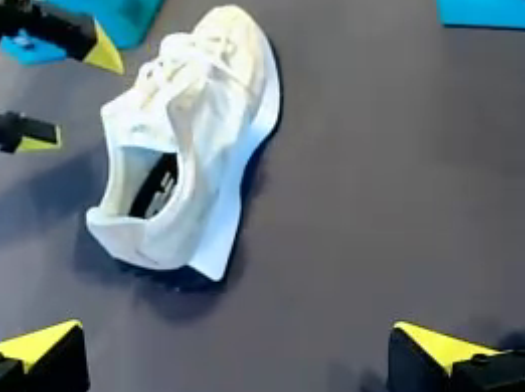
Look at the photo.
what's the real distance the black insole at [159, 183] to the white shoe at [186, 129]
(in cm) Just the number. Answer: 8.1
